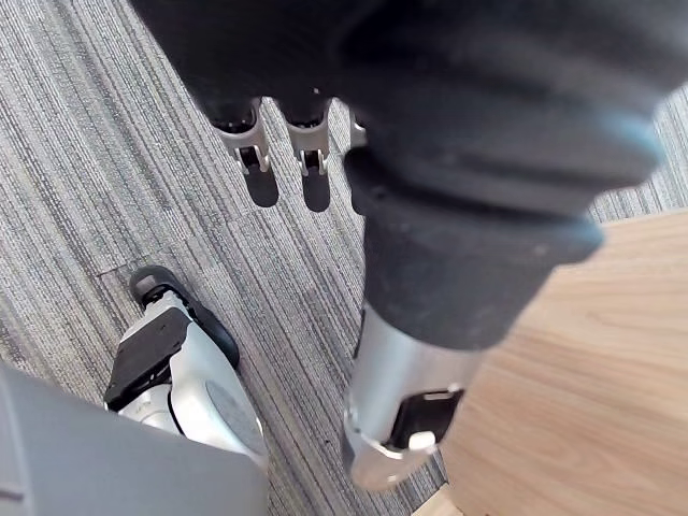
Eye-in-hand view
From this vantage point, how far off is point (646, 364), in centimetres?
24.0 cm
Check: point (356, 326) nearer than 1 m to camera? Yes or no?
yes
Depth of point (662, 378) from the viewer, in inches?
9.2 in
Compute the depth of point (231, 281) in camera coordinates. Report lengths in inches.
19.9 in
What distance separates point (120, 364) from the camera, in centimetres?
29.5 cm
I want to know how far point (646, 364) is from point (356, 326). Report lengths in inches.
15.6 in
